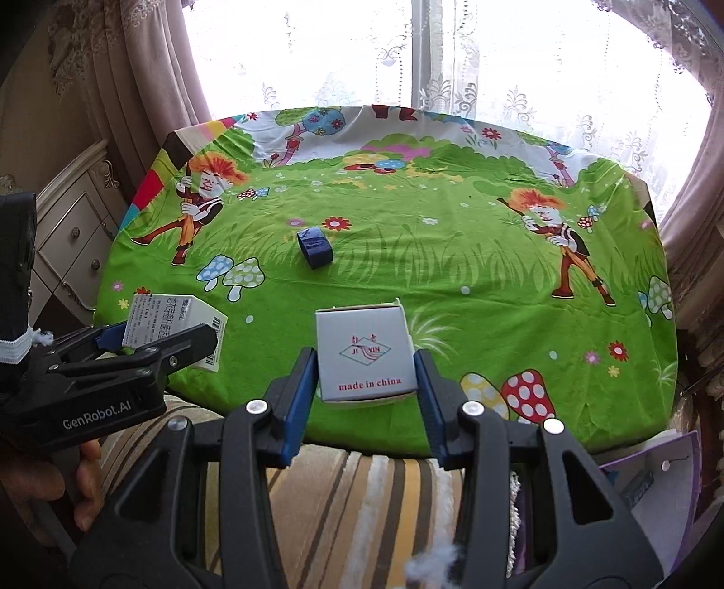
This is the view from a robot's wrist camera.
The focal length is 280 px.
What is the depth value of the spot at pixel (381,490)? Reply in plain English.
About 13.7 cm from the camera.

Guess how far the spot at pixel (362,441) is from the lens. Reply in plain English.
It's roughly 19.6 cm from the lens.

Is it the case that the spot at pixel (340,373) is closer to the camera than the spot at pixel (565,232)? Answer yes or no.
yes

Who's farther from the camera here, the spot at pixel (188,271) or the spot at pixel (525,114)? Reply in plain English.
Probably the spot at pixel (525,114).

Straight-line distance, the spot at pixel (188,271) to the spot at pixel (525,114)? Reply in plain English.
~76.5 cm

